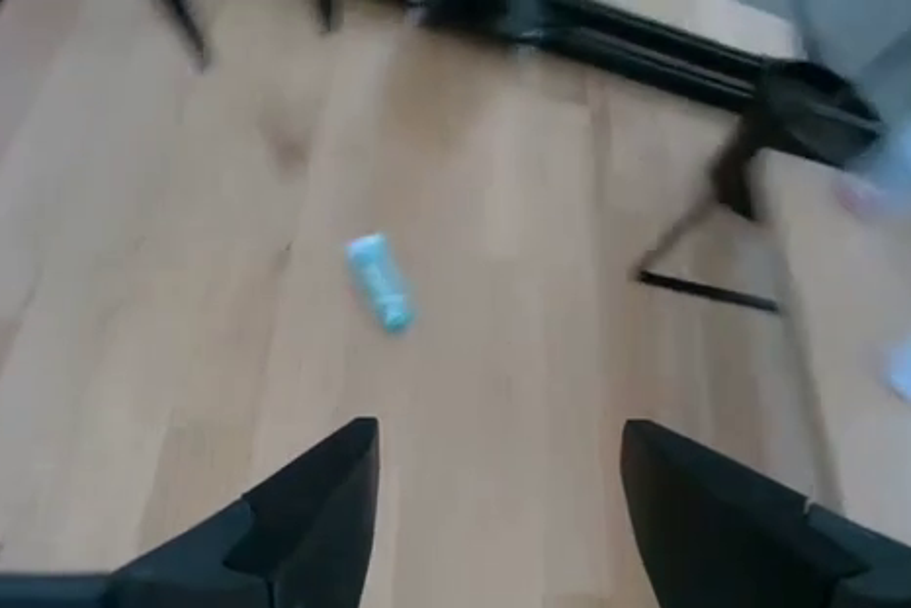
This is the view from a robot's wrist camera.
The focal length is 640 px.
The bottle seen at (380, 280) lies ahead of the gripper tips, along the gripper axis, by 330 mm.
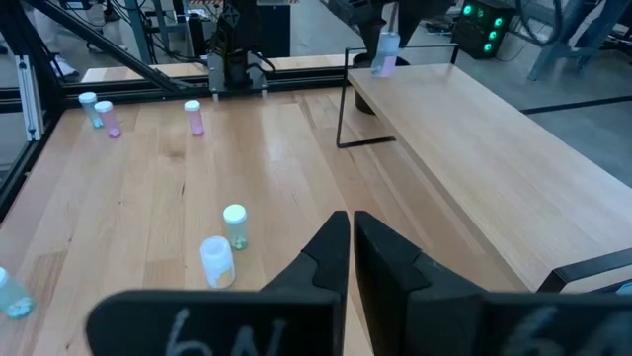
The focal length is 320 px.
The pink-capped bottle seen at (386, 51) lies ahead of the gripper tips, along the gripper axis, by 417 mm.
